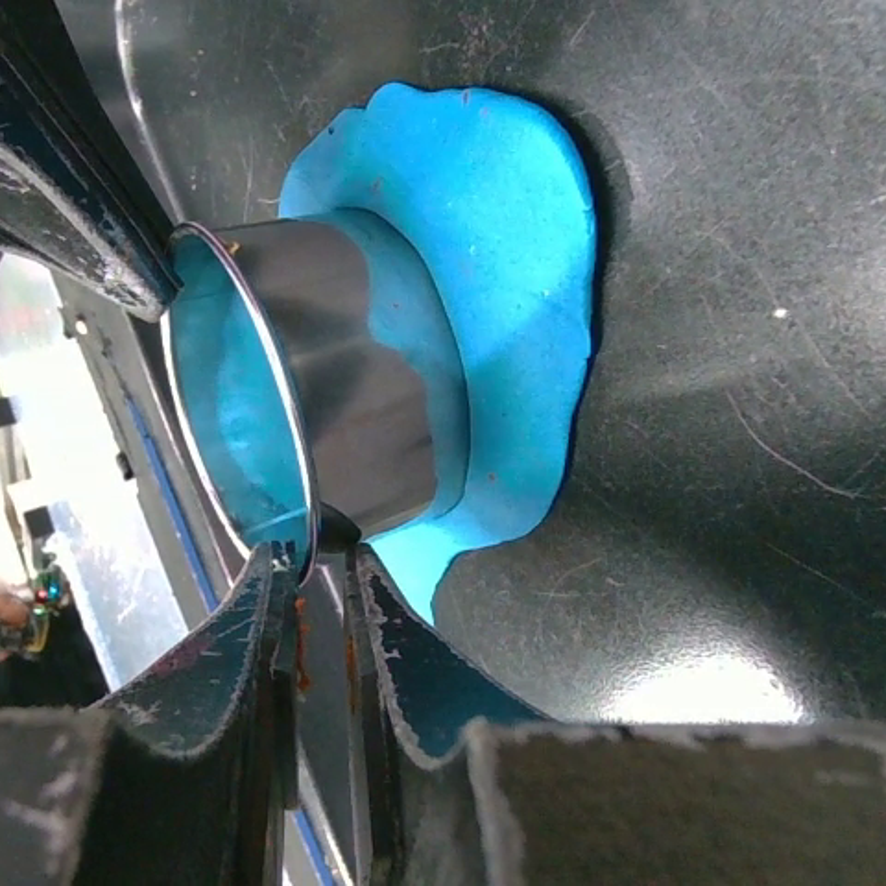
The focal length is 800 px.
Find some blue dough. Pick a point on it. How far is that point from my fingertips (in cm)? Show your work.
Where the fingertips would meet: at (326, 558), depth ~ 14.9 cm
Blue dough: at (458, 161), depth ~ 12.3 cm
Ahead = object depth - fingertip depth = 12.3 - 14.9 = -2.6 cm
Right of the fingertips ~ 2.1 cm
Down from the fingertips ~ -6.5 cm
Total distance = sqrt(ahead**2 + right**2 + down**2) = sqrt((-2.6)**2 + 2.1**2 + (-6.5)**2) = 7.3 cm
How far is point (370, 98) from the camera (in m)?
0.145
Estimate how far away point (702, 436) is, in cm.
10.4
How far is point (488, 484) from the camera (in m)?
0.143
